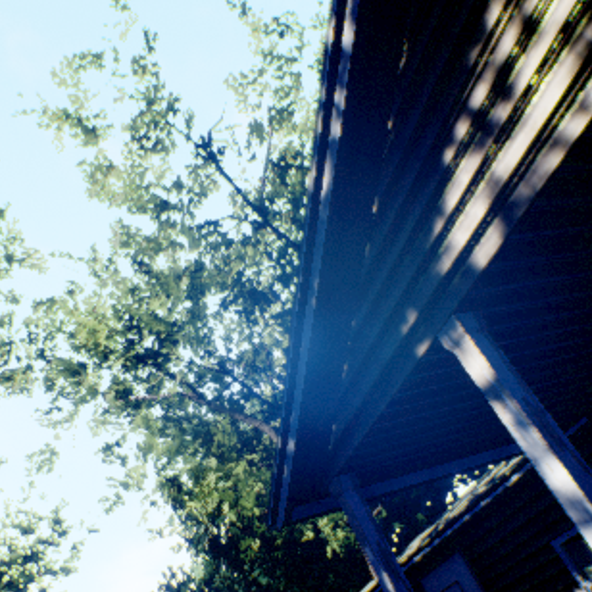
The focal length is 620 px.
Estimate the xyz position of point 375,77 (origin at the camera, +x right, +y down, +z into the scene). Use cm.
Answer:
(55, -152, 484)

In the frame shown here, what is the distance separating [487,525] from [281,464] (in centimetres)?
708

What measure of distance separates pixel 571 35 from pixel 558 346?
3.12 metres

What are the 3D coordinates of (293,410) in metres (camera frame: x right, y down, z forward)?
(-0.03, 1.12, 5.82)

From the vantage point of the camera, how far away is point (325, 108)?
4728 mm

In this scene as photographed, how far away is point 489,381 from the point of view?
439cm

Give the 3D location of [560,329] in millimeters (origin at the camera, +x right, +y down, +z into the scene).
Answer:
(2299, 347, 5704)

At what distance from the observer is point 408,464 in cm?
694

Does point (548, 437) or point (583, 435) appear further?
point (583, 435)

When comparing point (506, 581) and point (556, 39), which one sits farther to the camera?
point (506, 581)

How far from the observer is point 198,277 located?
20.6 m

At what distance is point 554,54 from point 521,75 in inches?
8.8

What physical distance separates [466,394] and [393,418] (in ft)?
2.65

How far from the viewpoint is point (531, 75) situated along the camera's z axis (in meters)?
3.95

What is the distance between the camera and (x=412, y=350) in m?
5.06

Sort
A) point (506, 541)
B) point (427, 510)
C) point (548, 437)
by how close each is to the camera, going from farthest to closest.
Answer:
point (427, 510) → point (506, 541) → point (548, 437)

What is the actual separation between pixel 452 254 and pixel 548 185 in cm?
85

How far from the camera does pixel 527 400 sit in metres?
4.24

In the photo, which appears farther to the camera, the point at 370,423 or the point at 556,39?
the point at 370,423

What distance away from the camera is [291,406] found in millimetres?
5813

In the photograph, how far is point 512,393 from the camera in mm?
4257

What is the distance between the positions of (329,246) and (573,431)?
515 cm

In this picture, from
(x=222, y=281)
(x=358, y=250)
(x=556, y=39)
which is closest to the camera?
(x=556, y=39)
